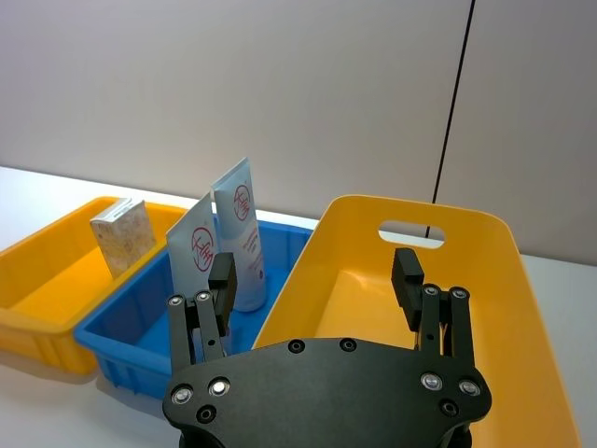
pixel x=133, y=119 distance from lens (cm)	63.3
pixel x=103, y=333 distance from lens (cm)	34.7
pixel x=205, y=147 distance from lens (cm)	62.2
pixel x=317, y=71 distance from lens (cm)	48.8
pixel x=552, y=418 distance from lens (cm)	21.4
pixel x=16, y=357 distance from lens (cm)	38.8
